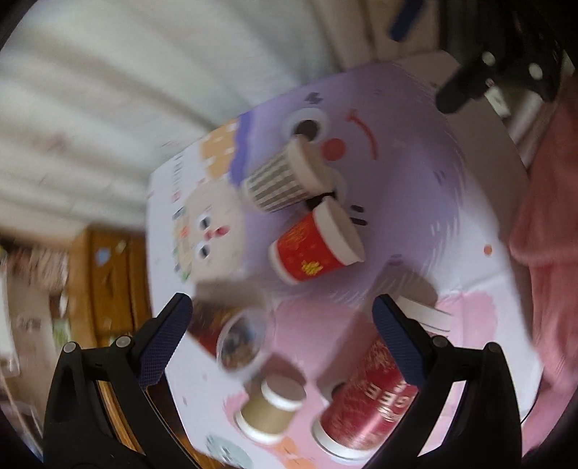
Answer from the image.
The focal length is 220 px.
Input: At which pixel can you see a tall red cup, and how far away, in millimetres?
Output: (365, 401), 156 mm
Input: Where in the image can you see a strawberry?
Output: Strawberry not found.
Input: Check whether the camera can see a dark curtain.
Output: No.
